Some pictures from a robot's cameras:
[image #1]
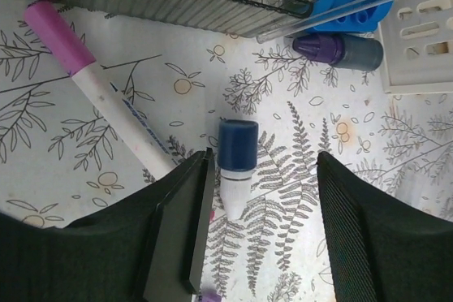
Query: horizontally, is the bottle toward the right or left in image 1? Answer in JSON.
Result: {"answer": "right"}
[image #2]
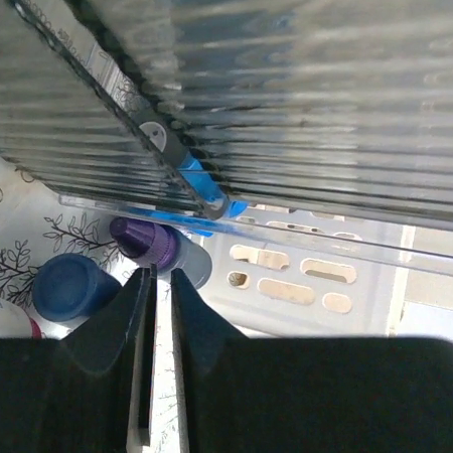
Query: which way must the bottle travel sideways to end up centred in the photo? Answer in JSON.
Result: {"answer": "right"}
